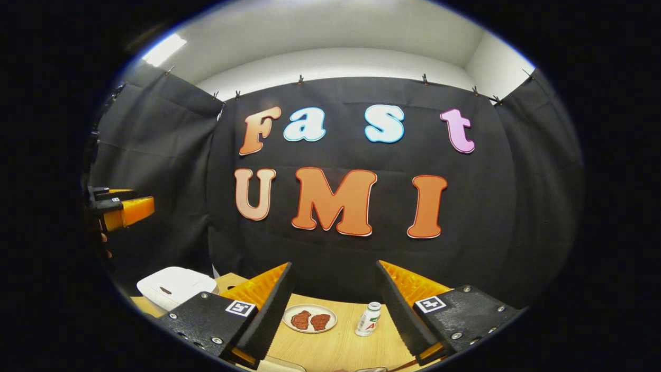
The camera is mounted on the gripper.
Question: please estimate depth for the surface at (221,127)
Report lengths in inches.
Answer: ~41.9 inches

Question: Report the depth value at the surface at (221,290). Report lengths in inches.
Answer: ~21.3 inches

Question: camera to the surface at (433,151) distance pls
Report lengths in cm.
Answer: ~67.5 centimeters

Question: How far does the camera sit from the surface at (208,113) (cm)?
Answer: ~101.4 centimeters

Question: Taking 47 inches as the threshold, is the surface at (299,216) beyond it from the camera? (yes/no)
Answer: no

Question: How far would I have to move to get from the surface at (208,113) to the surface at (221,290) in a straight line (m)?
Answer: ~1.432 meters

